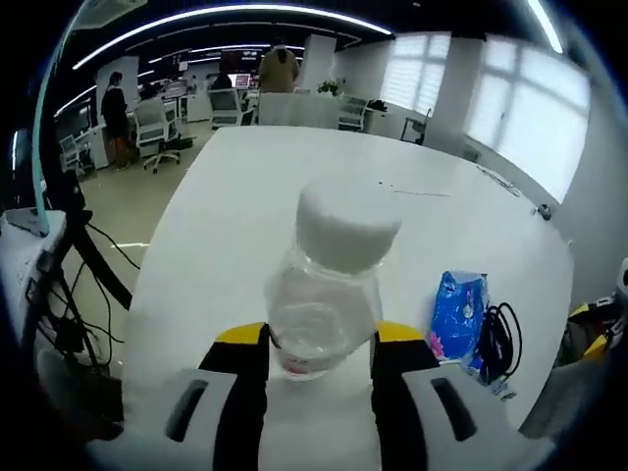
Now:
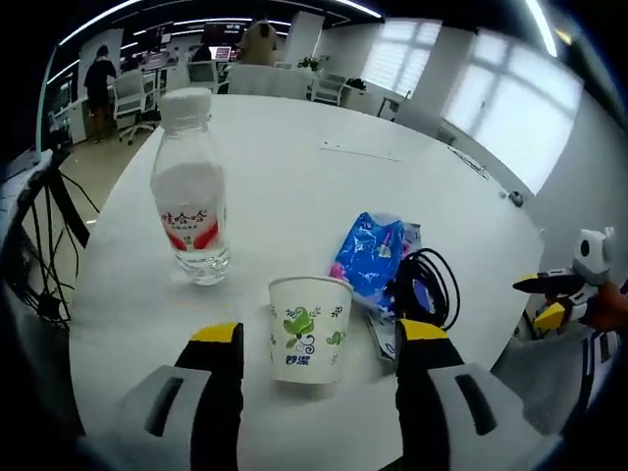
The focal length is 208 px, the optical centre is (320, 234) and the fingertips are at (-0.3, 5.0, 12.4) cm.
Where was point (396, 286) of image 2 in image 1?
[483, 346]
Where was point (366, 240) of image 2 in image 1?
[451, 302]
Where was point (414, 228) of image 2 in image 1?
[483, 277]
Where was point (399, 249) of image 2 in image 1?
[480, 307]
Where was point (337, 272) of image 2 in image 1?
[433, 341]
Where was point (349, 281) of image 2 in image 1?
[443, 347]
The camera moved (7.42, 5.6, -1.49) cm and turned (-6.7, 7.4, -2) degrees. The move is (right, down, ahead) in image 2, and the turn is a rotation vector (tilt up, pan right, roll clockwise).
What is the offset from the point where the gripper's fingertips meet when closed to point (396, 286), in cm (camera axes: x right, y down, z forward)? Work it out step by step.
In image 1: (483, 346)
Lens distortion: too large to triangulate
Depth ≈ 20.0 cm
Right of the camera ≈ 8.0 cm
Down from the camera ≈ 5.3 cm
From the fingertips = (right, down, depth) − fingertips = (8.0, 5.3, 20.0) − (-0.3, 5.0, 12.4) = (8.3, 0.3, 7.6) cm
Between the fingers? no
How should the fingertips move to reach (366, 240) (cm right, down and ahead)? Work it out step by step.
In image 1: (451, 302)
Lens distortion: too large to triangulate
Depth ≈ 25.0 cm
Right of the camera ≈ 5.7 cm
Down from the camera ≈ 0.8 cm
From the fingertips = (right, down, depth) − fingertips = (5.7, 0.8, 25.0) − (-0.3, 5.0, 12.4) = (6.0, -4.2, 12.6) cm
Between the fingers? no
